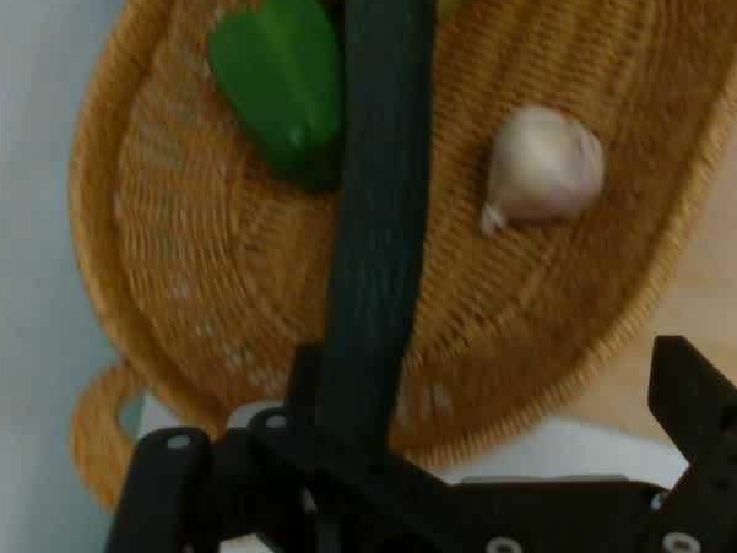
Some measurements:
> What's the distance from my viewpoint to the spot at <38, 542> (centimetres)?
~54.6 centimetres.
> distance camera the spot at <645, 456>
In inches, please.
~12.1 inches.
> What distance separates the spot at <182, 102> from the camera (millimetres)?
~370 millimetres.
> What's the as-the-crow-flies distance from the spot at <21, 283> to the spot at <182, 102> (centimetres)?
~22.5 centimetres.
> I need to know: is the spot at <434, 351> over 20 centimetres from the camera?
Yep.
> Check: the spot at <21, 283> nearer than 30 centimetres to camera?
Nope.
